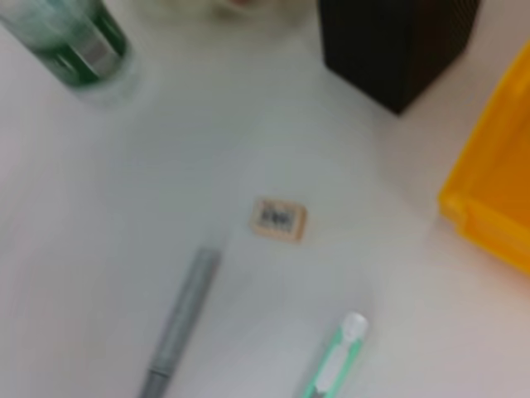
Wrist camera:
object width the eraser seen at 280,218:
3.5 centimetres
